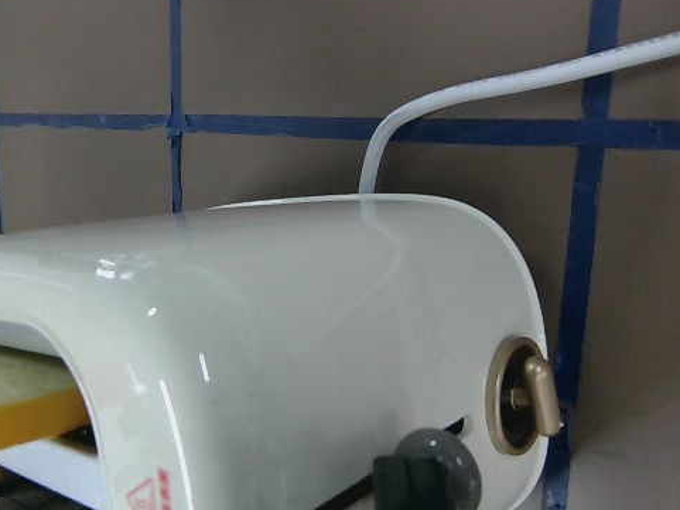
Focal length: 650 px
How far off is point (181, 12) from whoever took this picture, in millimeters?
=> Roughly 368 mm
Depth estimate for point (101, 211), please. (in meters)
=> Roughly 0.450 m
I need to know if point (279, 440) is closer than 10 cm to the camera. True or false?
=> False
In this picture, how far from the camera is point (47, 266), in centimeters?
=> Roughly 17.5 cm
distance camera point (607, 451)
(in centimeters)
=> Roughly 24.2 cm
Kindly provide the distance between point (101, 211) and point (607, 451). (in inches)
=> Roughly 13.8 in
